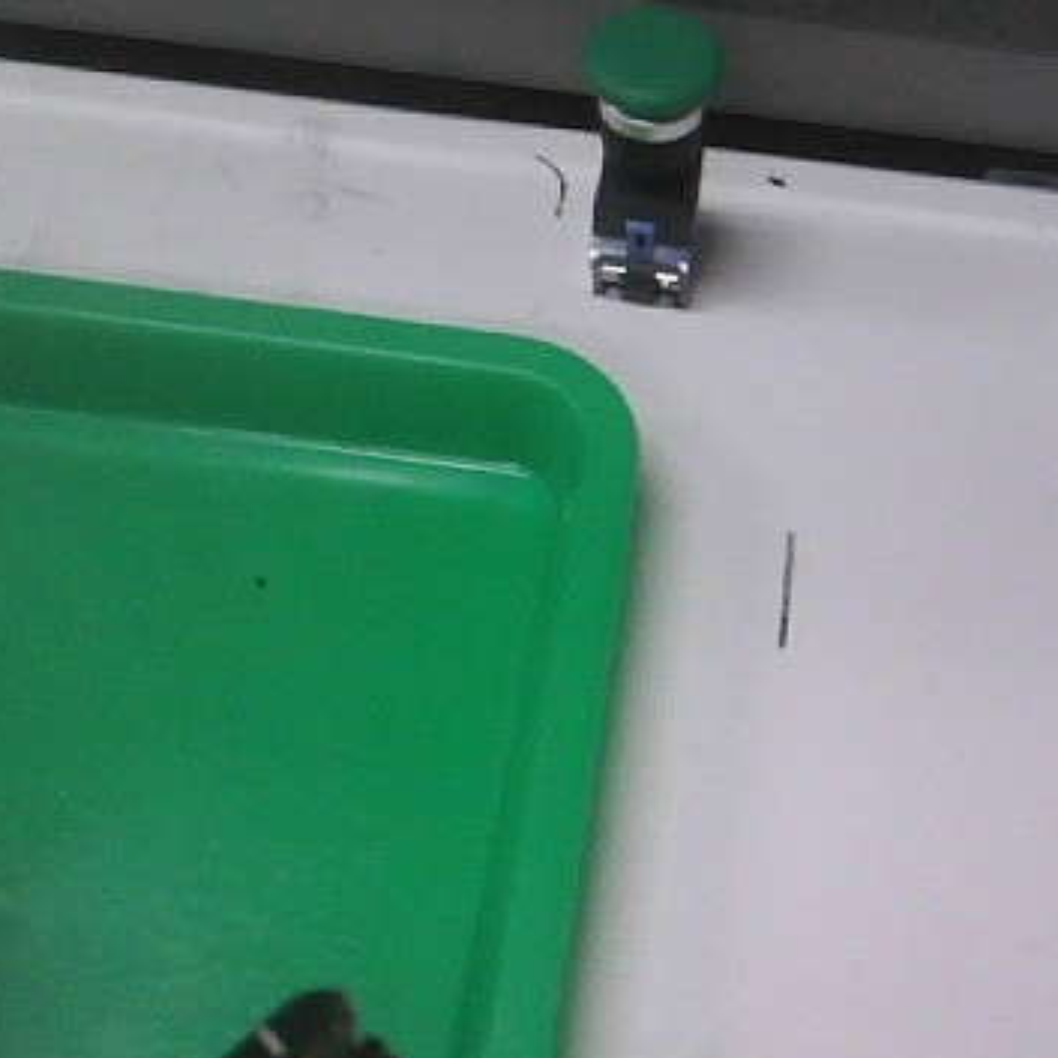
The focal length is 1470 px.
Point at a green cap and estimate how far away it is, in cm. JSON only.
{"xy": [651, 58], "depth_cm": 38.9}
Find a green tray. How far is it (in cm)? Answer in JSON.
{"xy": [205, 612], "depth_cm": 37.8}
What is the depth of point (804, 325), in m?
0.450
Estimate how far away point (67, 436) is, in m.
0.402
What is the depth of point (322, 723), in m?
0.366
